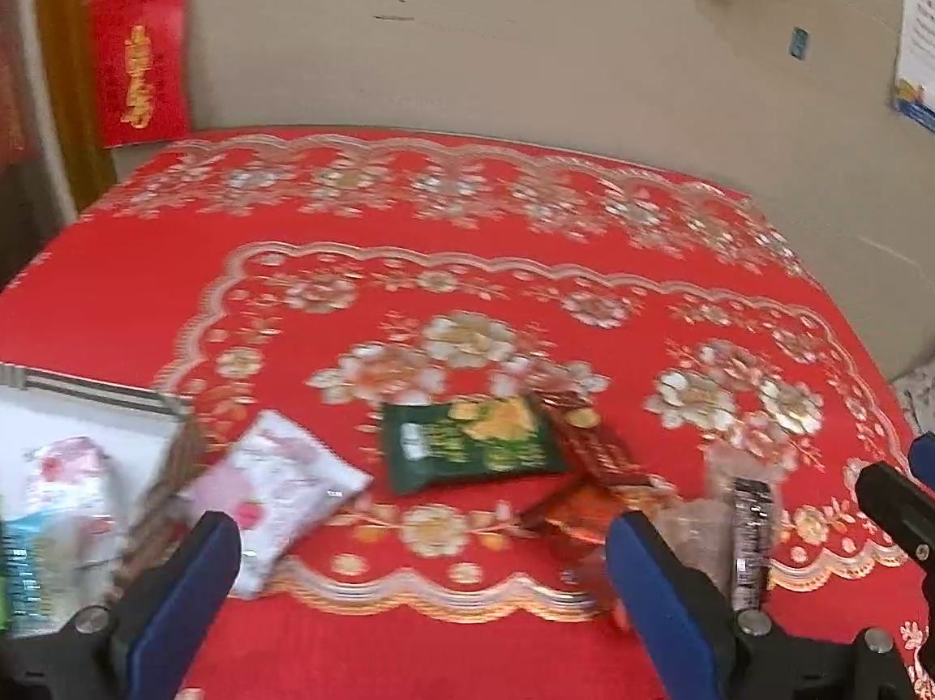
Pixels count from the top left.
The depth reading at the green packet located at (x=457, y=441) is 25.0 cm.
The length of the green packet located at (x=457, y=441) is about 9.1 cm.
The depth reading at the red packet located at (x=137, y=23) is 48.2 cm.
